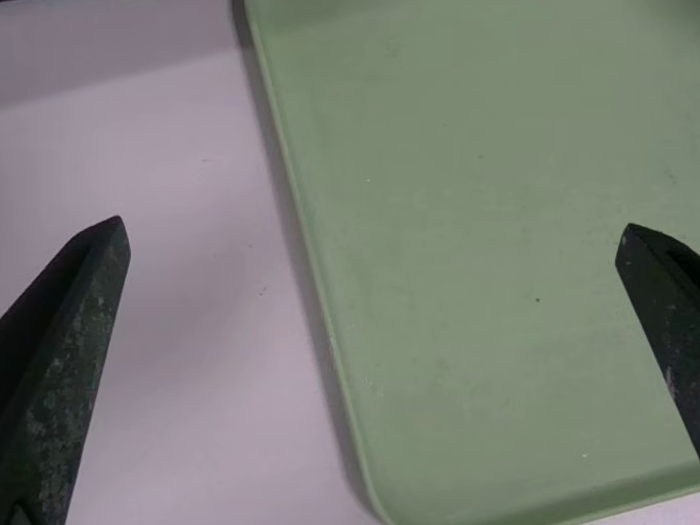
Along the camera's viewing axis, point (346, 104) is 28 cm out.
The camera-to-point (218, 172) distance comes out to 28 cm.
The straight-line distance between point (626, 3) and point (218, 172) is 19 cm.
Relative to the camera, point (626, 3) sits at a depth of 30 cm.
